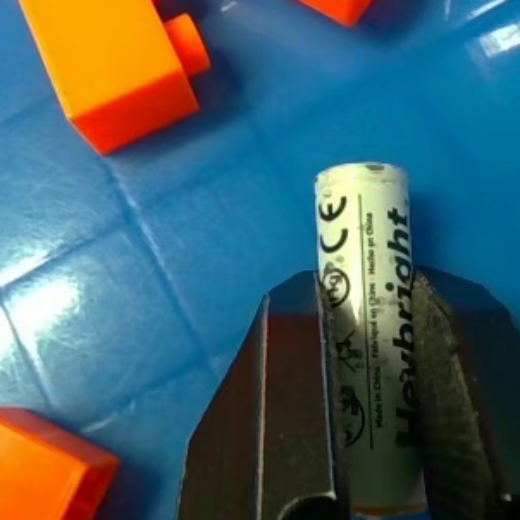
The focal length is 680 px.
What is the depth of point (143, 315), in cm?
11.1
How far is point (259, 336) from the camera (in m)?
0.081
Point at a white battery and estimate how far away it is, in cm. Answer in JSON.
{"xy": [364, 221], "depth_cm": 9.6}
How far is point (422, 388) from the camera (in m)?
0.088
